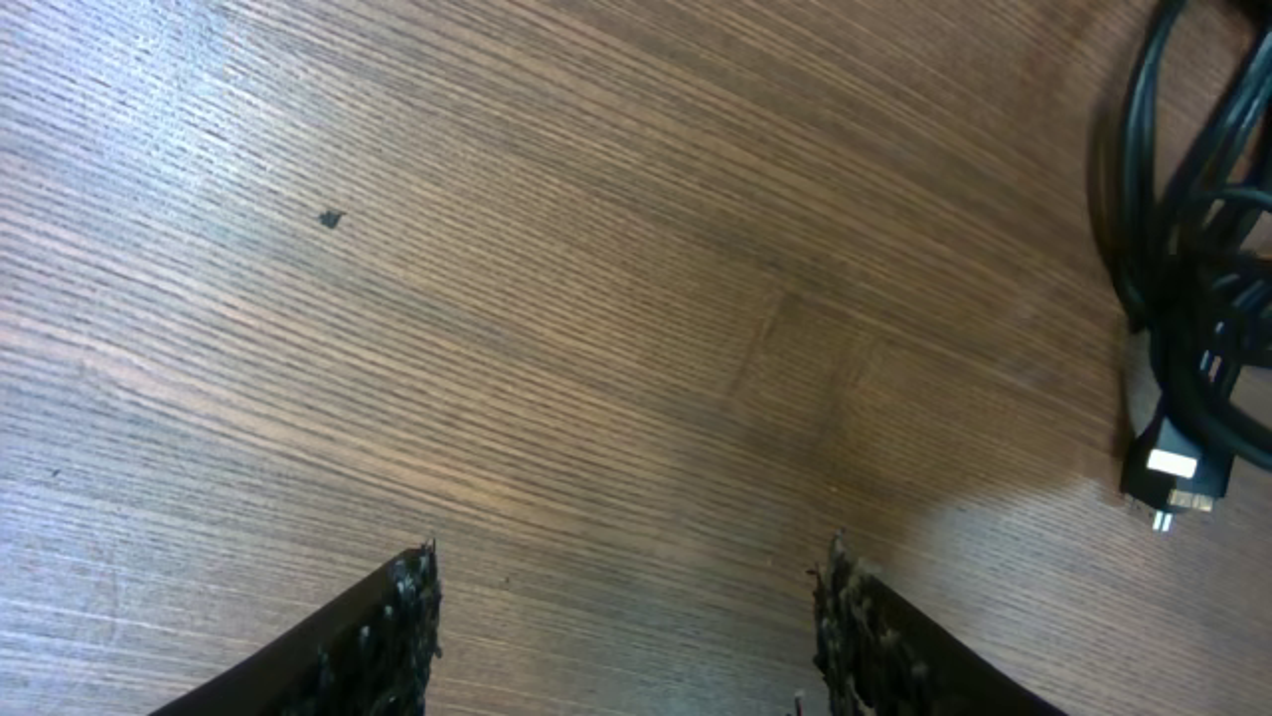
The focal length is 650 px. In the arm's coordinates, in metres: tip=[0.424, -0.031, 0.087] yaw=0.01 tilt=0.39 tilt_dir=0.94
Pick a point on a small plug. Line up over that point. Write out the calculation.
Small plug: pixel (1165, 478)
Where the gripper would land: (554, 424)
Gap right in the picture ≈ 0.230 m
Gap up in the picture ≈ -0.029 m
Picture right, in the arm's axes = (cos(yaw), sin(yaw)) = (cos(0.01), sin(0.01)) = (1.000, 0.010)
Picture up, in the arm's axes = (-sin(yaw), cos(yaw)) = (-0.010, 1.000)
Move = gap right · picture right + gap up · picture up = 0.230 · (1.000, 0.010) + (-0.029) · (-0.010, 1.000) = (0.230, -0.027) m
Goal = tip + move = (0.424, -0.031) + (0.230, -0.027) = (0.654, -0.058) m
Length of the move = √(0.230² + (-0.027)²) = 0.232 m
Already lined up (within 0.02 m)? 0.232 ≥ 0.02, so no
